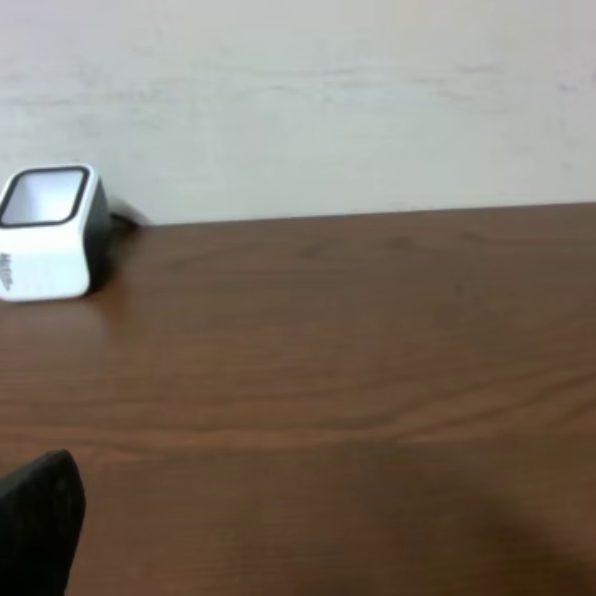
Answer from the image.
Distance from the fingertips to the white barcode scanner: 0.43 m.
